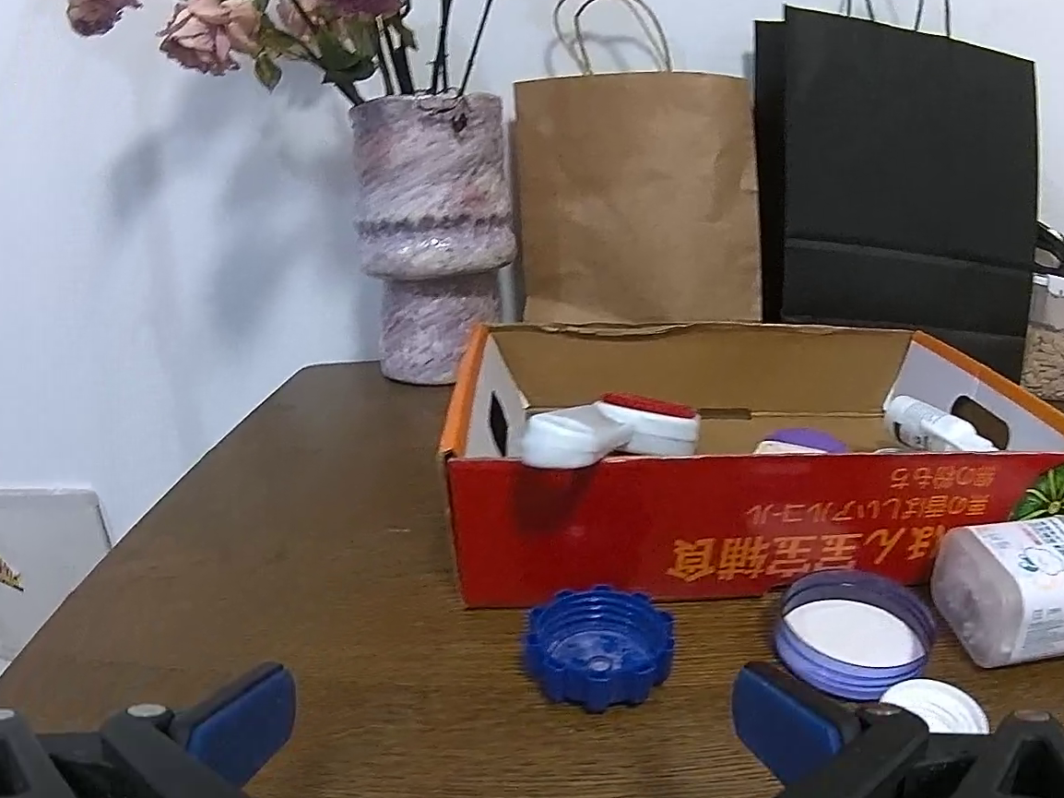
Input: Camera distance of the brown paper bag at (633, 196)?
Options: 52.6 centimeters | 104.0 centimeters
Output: 52.6 centimeters
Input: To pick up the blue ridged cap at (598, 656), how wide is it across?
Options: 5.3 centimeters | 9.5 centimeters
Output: 5.3 centimeters
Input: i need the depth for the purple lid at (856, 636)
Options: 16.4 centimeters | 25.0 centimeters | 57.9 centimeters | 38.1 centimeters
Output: 25.0 centimeters
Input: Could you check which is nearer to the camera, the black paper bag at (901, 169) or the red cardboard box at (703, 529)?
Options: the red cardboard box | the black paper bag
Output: the red cardboard box
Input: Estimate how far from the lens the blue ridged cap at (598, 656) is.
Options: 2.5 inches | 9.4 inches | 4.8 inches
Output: 9.4 inches
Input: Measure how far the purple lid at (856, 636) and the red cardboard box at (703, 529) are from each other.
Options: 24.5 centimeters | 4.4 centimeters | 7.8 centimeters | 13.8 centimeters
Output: 7.8 centimeters
